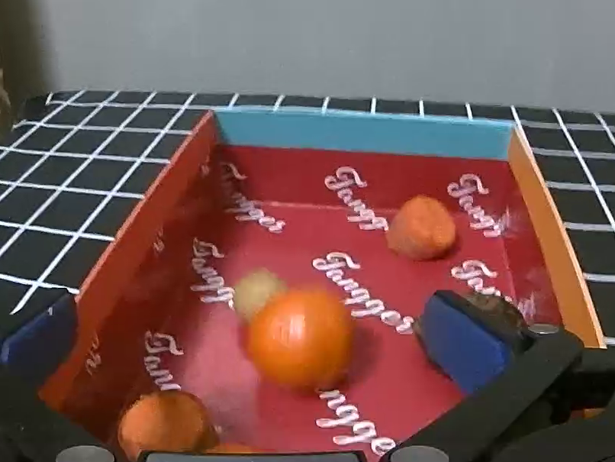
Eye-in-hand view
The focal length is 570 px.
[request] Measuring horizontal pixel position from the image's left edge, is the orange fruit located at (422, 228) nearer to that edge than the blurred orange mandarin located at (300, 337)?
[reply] no
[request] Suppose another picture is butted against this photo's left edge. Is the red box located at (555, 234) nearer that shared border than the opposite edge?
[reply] no
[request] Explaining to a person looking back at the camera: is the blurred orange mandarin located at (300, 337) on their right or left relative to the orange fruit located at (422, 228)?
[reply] right
